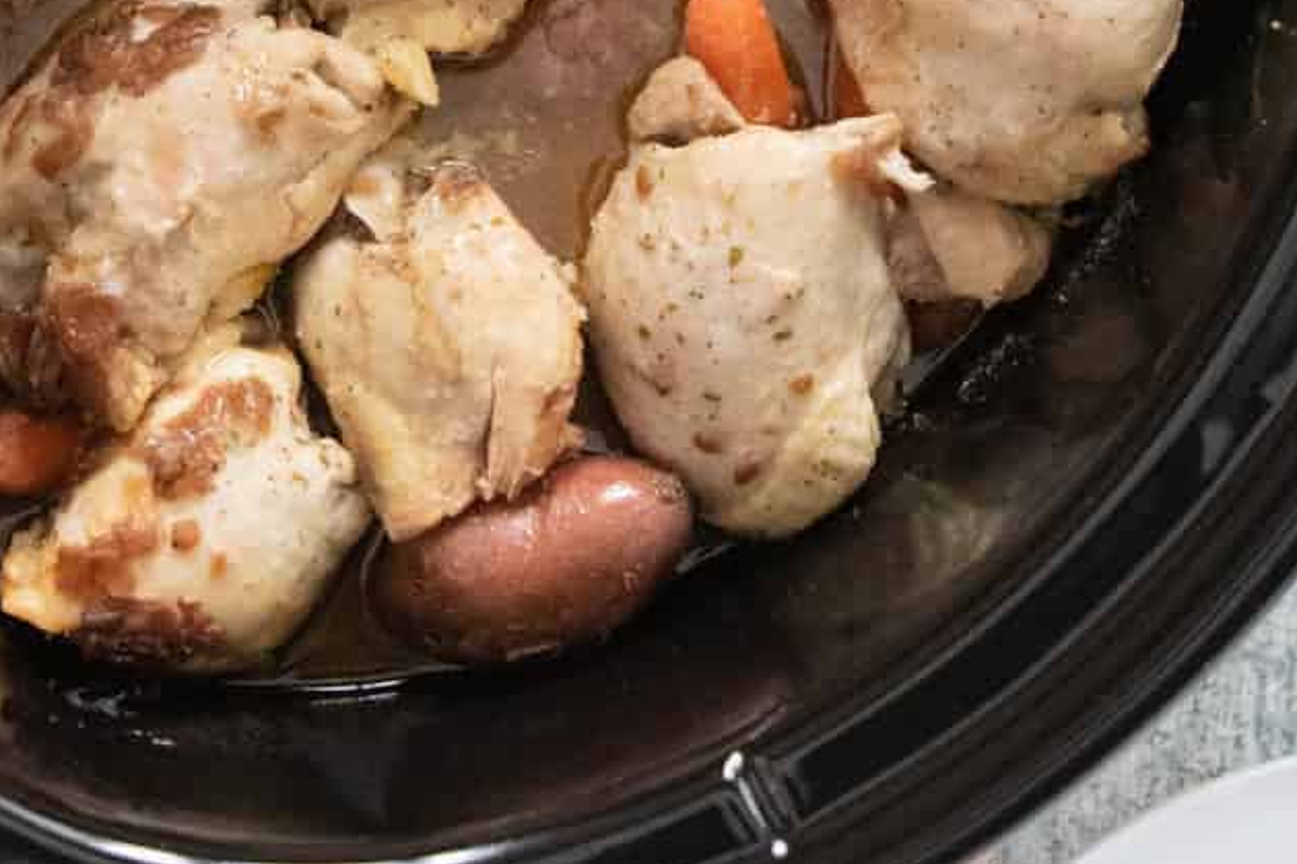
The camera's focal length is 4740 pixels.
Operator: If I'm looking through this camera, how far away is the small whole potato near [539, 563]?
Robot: Around 28.9 in
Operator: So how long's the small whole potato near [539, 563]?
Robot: Around 2.0 in
